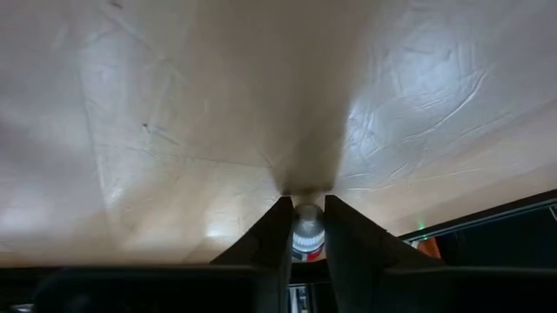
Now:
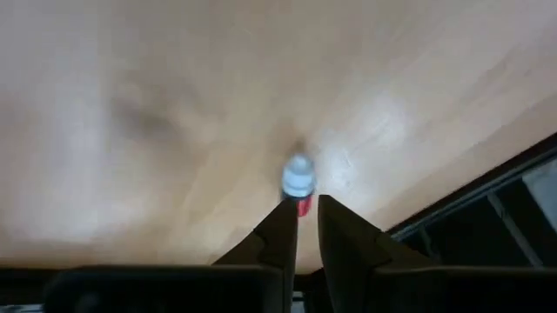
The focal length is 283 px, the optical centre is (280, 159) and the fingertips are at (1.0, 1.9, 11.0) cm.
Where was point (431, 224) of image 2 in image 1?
[467, 228]
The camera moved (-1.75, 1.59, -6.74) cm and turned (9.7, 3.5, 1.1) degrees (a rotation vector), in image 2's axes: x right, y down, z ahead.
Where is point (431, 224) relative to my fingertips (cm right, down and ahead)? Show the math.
In image 1: (467, 228)
Lens distortion: small
Corrected for the turn = (467, 228) rotated by (-9.7, -3.5, -1.1) degrees = (454, 274)
Parallax in y = 274 - 224 = 50 px
Pixels from centre = 274 - 159 = 115 px
Depth = (focal length × move down - pixels from centre × move ahead) / parallax = (283 × 1.59 - 115 × (-6.74)) / 50 = (449.97 - (-775.1)) / 50 = 1225.07 / 50 = 24.5 cm
Right of the camera = (x - centre x) × depth / focal length = (431 - 280) × 24.5 / 283 = 13.1 cm
Down from the camera = (y - centre y) × depth / focal length = (224 - 159) × 24.5 / 283 = 5.6 cm
From the fingertips = (right, down, depth) - fingertips = (13.1, 5.6, 24.5) - (1.0, 1.9, 11.0) = (12.1, 3.7, 13.5) cm
Between the fingers? no
